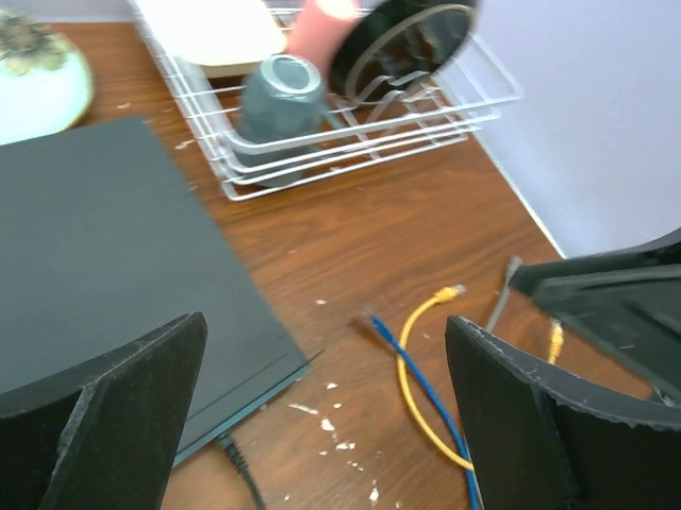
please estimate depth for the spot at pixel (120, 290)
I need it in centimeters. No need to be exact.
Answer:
31
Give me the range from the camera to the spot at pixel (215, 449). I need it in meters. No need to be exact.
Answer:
0.33
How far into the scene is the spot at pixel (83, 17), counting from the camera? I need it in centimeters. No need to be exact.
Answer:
47
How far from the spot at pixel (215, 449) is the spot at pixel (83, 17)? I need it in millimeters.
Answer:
496
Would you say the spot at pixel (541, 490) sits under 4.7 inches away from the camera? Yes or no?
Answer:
Yes.
